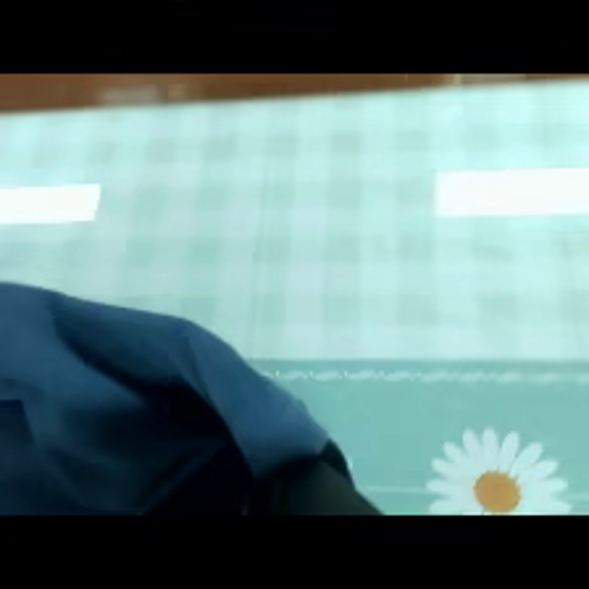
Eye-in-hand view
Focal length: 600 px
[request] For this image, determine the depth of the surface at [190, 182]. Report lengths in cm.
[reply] Roughly 75 centimetres
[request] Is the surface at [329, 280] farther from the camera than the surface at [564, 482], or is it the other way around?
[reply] The surface at [329, 280]
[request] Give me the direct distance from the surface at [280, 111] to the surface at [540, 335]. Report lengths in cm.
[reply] Roughly 42 centimetres
